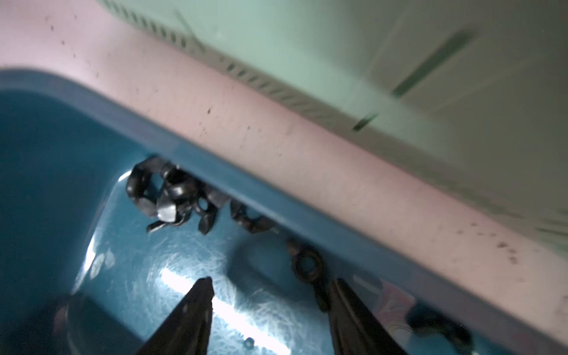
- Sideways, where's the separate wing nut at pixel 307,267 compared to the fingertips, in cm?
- Right 1.7 cm
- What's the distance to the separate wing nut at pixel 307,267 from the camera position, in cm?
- 10.5 cm
